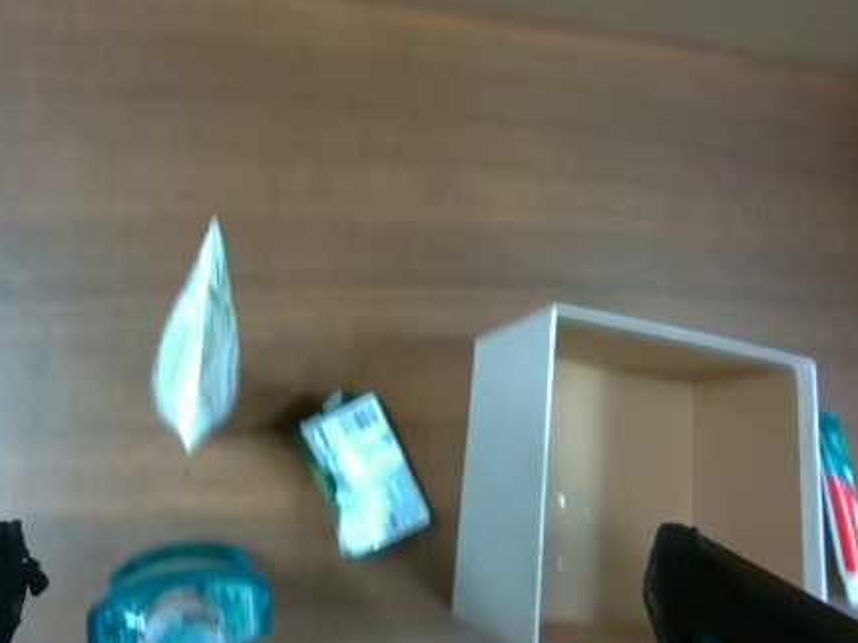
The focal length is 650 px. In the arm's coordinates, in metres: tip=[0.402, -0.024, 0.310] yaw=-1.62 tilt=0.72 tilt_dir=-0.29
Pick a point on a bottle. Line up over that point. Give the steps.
Bottle: pixel (182, 614)
Where the gripper would land: (227, 499)
Gap right in the image ~ -0.022 m
Gap up in the image ~ -0.035 m
Image right, in the arm's axes = (cos(yaw), sin(yaw)) = (cos(-1.62), sin(-1.62)) = (-0.049, -0.999)
Image up, in the arm's axes = (-sin(yaw), cos(yaw)) = (0.999, -0.049)
Move = gap right * image right + gap up * image up = -0.022 * (-0.049, -0.999) + (-0.035) * (0.999, -0.049) = (-0.034, 0.024) m
Goal = tip + move = (0.402, -0.024) + (-0.034, 0.024) = (0.368, 0.000) m
Length of the move = sqrt((-0.034)**2 + 0.024**2) = 0.042 m
Lined up before the move (within 0.02 m)? 0.042 >= 0.02, so no
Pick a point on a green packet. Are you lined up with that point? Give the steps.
Green packet: pixel (363, 472)
Where the gripper would land: (227, 499)
Gap right in the image ~ 0.079 m
Gap up in the image ~ 0.018 m
Image right, in the arm's axes = (cos(yaw), sin(yaw)) = (cos(-1.62), sin(-1.62)) = (-0.049, -0.999)
Image up, in the arm's axes = (-sin(yaw), cos(yaw)) = (0.999, -0.049)
Move = gap right * image right + gap up * image up = 0.079 * (-0.049, -0.999) + 0.018 * (0.999, -0.049) = (0.014, -0.080) m
Goal = tip + move = (0.402, -0.024) + (0.014, -0.080) = (0.416, -0.104) m
Length of the move = sqrt(0.014**2 + (-0.080)**2) = 0.081 m
Lined up (within 0.02 m)? 0.081 >= 0.02, so no
